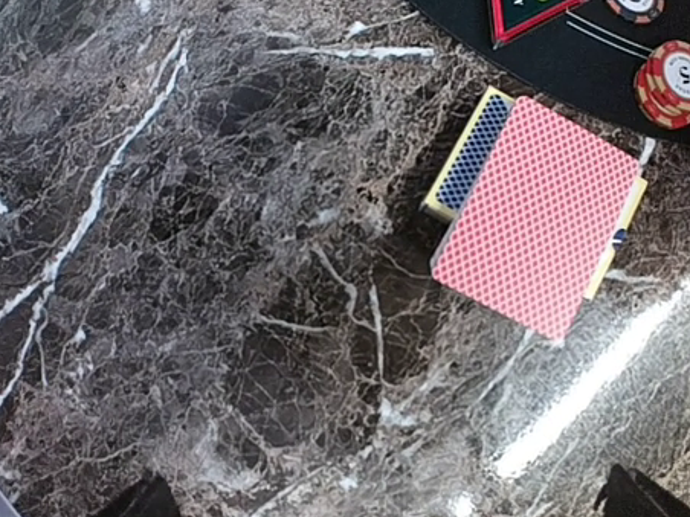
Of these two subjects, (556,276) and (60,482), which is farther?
(60,482)

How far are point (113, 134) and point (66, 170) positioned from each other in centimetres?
3.6

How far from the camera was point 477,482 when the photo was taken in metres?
0.242

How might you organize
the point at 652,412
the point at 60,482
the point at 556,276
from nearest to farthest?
the point at 556,276 < the point at 652,412 < the point at 60,482

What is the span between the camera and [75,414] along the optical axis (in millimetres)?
261

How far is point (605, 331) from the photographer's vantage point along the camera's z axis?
23.8 cm

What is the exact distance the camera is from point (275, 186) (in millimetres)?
254

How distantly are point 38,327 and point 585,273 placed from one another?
0.934 feet

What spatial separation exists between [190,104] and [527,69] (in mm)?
175

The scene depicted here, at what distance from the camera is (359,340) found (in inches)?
9.78

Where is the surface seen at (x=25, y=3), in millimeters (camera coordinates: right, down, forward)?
(-213, -162, 271)

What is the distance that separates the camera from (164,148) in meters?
0.259

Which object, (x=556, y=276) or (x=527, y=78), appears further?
(x=527, y=78)

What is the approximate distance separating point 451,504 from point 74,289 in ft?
0.751

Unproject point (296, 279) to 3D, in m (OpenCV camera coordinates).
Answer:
(-0.023, 0.010, 0.252)

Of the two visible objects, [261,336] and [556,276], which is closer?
[556,276]

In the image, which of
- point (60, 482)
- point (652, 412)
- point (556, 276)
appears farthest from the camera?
point (60, 482)

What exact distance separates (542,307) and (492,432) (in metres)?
0.075

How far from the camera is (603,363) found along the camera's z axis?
0.237 meters

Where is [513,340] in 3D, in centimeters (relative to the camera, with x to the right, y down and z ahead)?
(8.1, 4.0, 24.2)

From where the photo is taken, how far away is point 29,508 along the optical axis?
0.864ft

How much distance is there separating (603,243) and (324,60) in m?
0.161

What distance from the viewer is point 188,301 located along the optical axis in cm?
25.6
